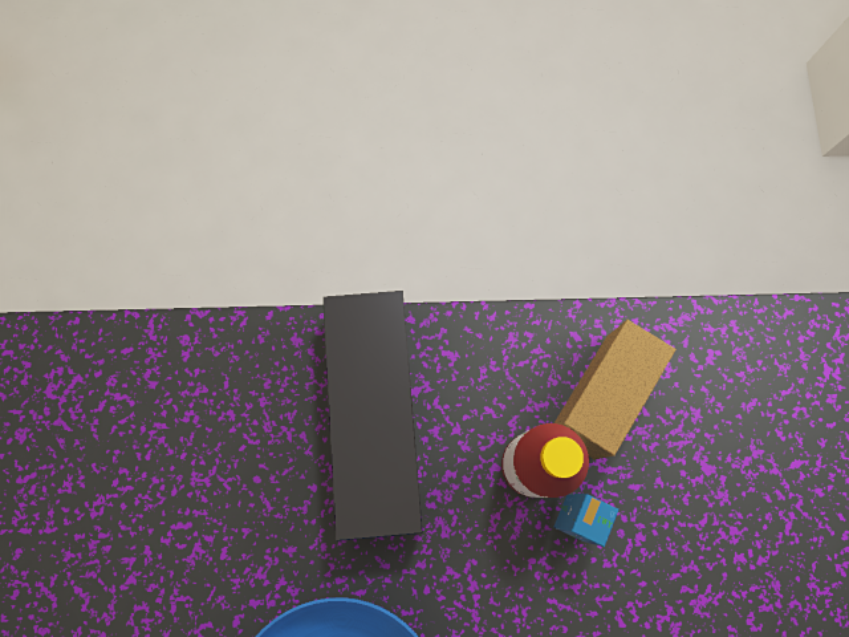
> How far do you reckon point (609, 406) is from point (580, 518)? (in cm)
10 cm
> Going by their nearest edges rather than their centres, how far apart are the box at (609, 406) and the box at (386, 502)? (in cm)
13 cm
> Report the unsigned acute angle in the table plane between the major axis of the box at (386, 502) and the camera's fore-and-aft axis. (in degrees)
8°
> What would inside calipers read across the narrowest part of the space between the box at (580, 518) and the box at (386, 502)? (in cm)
12 cm
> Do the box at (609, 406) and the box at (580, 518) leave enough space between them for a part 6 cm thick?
no
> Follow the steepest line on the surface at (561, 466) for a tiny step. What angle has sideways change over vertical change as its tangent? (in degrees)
90°
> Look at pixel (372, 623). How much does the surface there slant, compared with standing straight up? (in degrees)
47°
